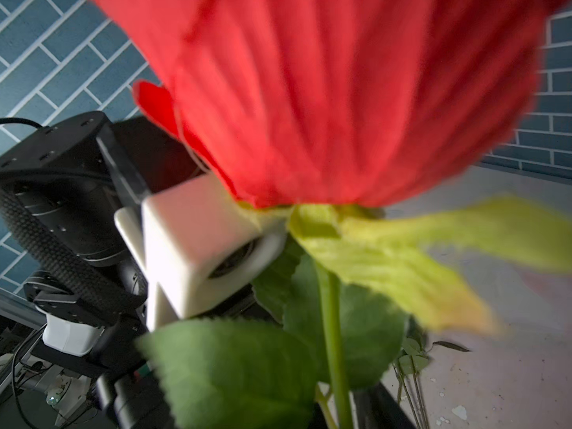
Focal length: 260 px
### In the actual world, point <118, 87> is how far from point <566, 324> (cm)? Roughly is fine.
About 89 centimeters.

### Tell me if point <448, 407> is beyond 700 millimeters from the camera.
No.

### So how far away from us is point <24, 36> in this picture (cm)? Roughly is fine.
About 48 centimeters.

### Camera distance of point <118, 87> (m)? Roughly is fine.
About 0.55 meters.

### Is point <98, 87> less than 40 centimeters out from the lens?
No.

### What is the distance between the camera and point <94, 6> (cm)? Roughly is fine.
About 50 centimeters.

